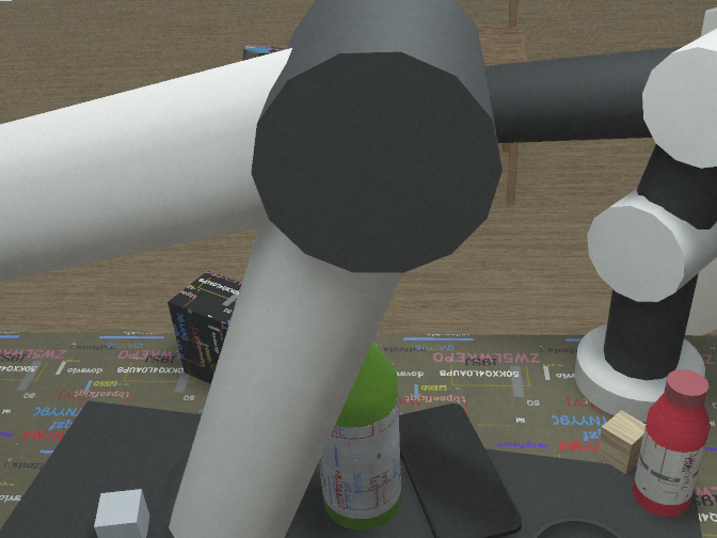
- Distance from camera: which is greater, the bottle seen at 672,445 or point 631,402?
- Point 631,402.
- How much distance separates the camera from the phone seen at 455,475 (millimeters)?
- 724 mm.
- The block seen at 122,515 vs point 296,380: is the first one nearer the camera? Yes or no?
- No.
- does point 489,285 sit further than 1600 mm away from the lens
Yes or no?
- Yes.
